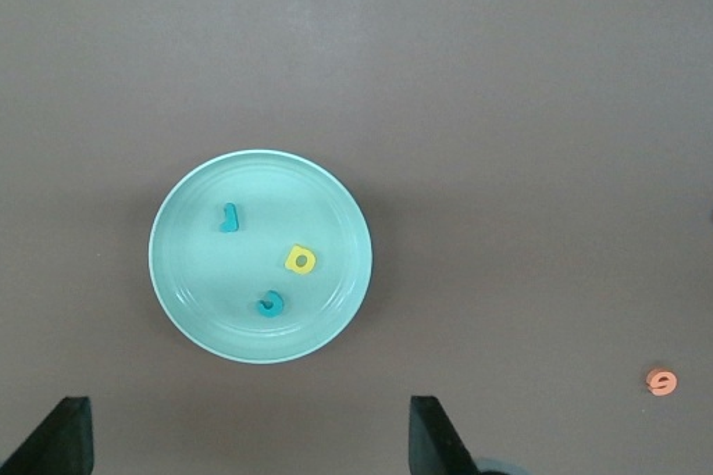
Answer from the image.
lateral offset of the green plate near 199,282 from the gripper fingers?
A: left by 7 centimetres
B: right by 7 centimetres

A

What distance along the pointing axis separates the jaws from the green plate near 199,282?
A: 99 centimetres
B: 33 centimetres
C: 171 centimetres
D: 58 centimetres

B

